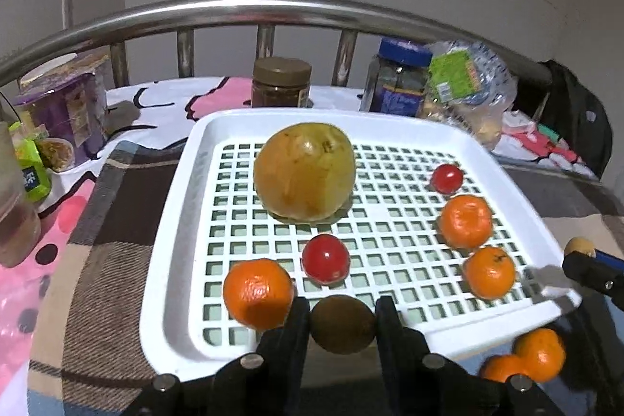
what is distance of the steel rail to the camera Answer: about 14.0 inches
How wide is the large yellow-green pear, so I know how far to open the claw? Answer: about 2.6 inches
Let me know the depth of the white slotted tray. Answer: about 6.2 inches
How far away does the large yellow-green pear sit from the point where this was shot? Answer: about 6.7 inches
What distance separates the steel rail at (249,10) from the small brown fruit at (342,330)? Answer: about 19.0 inches
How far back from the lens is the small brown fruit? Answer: about 4.1 inches
